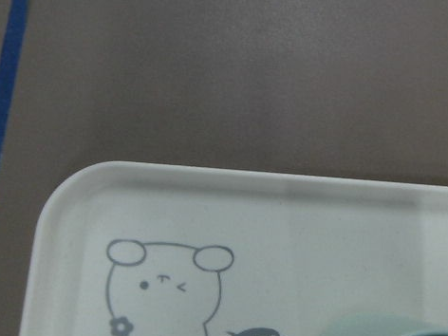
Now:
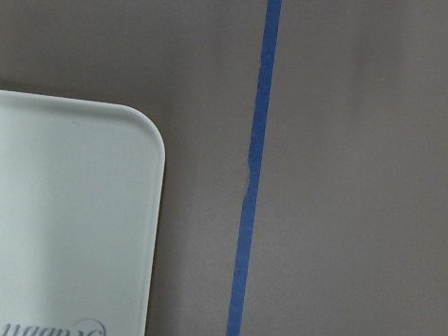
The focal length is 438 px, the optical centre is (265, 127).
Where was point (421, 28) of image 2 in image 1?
out of view
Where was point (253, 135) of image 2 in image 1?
out of view
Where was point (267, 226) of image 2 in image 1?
out of view
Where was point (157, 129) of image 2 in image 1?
out of view
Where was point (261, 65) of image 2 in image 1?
out of view
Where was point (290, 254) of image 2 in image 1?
out of view
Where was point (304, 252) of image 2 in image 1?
out of view
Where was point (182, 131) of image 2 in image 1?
out of view
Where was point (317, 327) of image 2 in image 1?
out of view
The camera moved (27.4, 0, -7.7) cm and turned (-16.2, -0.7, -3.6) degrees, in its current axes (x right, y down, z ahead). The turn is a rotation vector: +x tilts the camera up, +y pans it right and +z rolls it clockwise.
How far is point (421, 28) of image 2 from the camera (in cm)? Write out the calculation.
Match in image 1: out of view, so can't triangulate
Depth by eye ≈ 32.1 cm
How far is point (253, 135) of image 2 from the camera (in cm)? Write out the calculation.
Match in image 1: out of view, so can't triangulate
Depth by eye ≈ 32.1 cm
